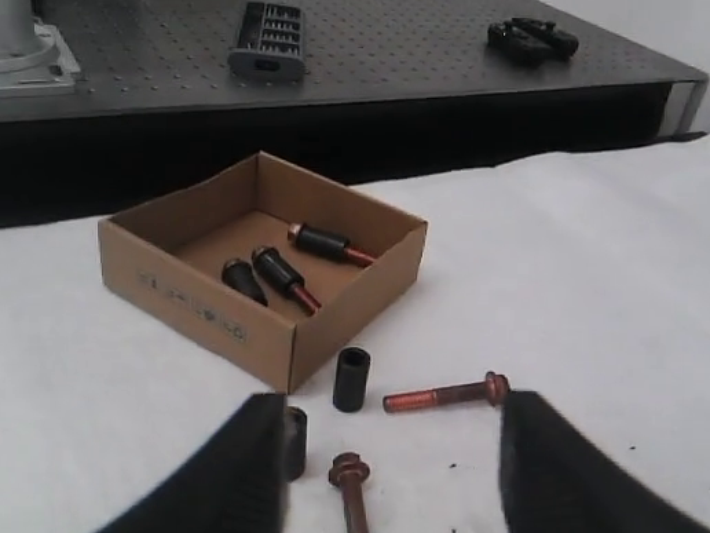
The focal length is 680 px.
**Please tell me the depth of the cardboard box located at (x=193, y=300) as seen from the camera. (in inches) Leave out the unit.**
15.3

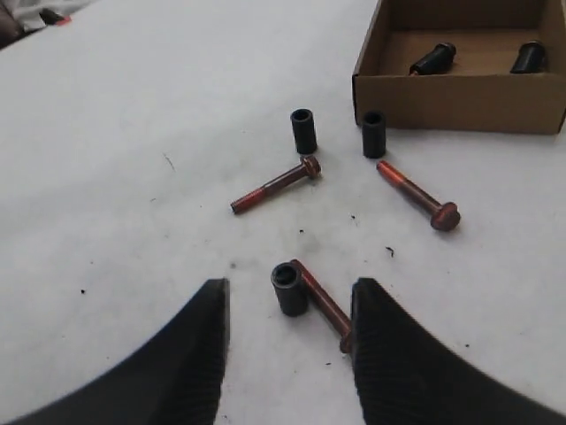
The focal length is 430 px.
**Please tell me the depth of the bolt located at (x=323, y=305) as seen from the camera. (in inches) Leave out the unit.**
9.6

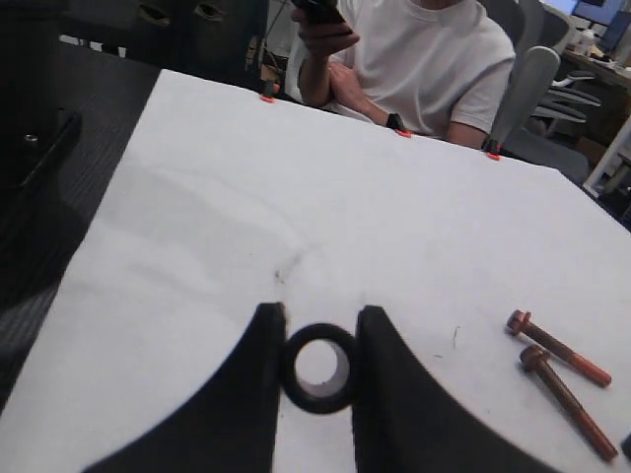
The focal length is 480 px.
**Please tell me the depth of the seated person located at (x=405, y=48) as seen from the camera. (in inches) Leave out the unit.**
40.1

